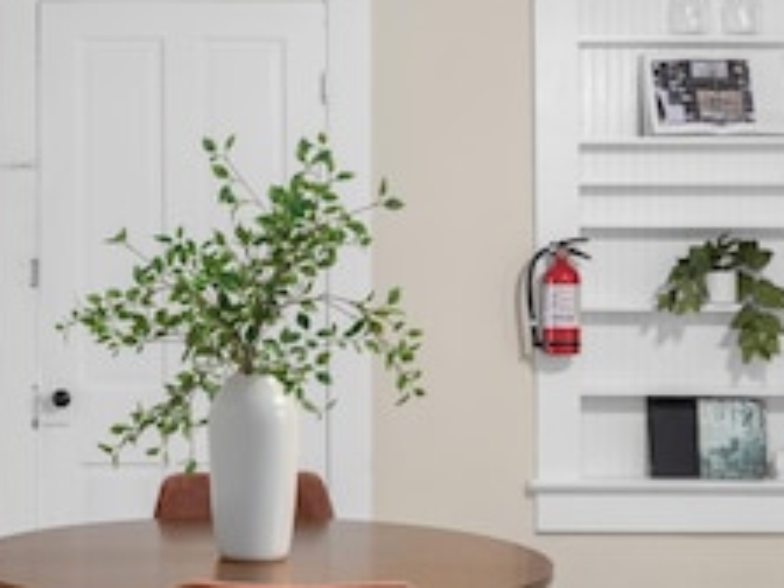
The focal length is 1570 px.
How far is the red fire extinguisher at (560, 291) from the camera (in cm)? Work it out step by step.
Edge pixels: (560, 240), (551, 357)
Physical size ~ 35.1 cm
Size in the image = sqrt((560 - 551)**2 + (357 - 240)**2) = 117 px
Depth = focal length * physical size / size in the image = 1570 * 35.1 / 117 = 471.0 cm
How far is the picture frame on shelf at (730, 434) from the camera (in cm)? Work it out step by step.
Edge pixels: (734, 397), (734, 481)
Physical size ~ 25.5 cm
Size in the image = 481 - 397 = 84 px
Depth = focal length * physical size / size in the image = 1570 * 25.5 / 84 = 476.6 cm
